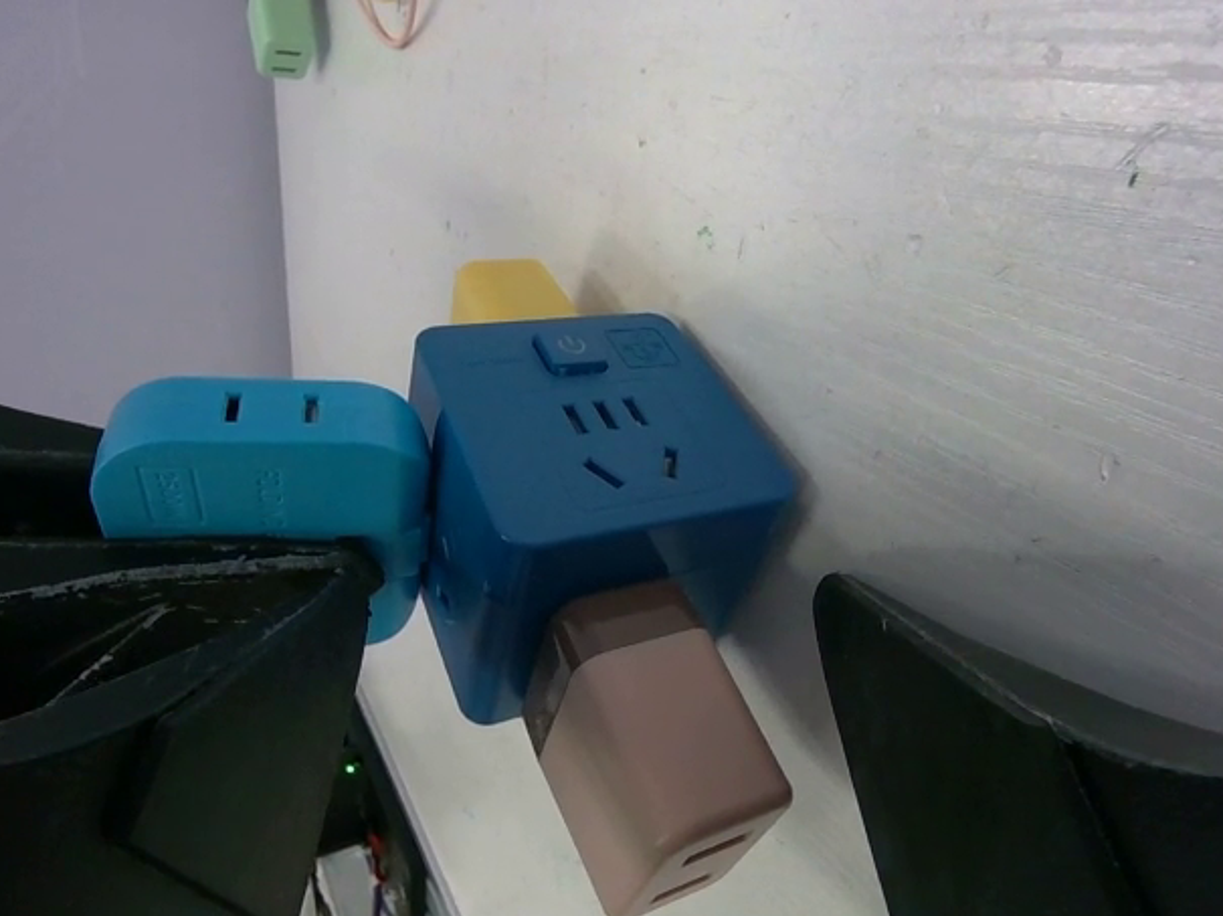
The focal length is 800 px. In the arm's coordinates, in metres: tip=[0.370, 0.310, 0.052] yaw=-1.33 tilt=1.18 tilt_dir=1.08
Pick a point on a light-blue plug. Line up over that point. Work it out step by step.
Light-blue plug: pixel (259, 476)
Where the gripper would land: (591, 593)
Error right in the image ≈ -0.019 m
Error up in the image ≈ 0.024 m
Image right, in the arm's axes = (cos(yaw), sin(yaw)) = (cos(-1.33), sin(-1.33)) = (0.238, -0.971)
Image up, in the arm's axes = (-sin(yaw), cos(yaw)) = (0.971, 0.238)
Move = error right * image right + error up * image up = -0.019 * (0.238, -0.971) + 0.024 * (0.971, 0.238) = (0.019, 0.024) m
New position = tip + move = (0.370, 0.310) + (0.019, 0.024) = (0.389, 0.334) m
Length of the move = sqrt(0.019^2 + 0.024^2) = 0.031 m
Already lined up (within 0.02 m)? 0.031 >= 0.02, so no
